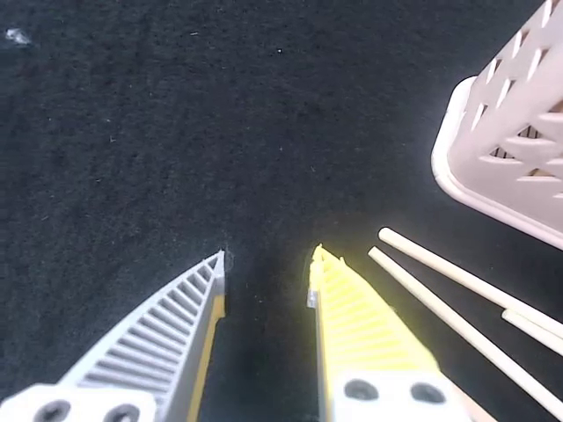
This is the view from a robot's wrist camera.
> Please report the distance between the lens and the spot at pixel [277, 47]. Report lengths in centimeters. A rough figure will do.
20
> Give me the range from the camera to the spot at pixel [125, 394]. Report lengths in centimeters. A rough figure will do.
7
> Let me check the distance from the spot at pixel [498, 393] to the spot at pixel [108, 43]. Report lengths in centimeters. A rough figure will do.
22
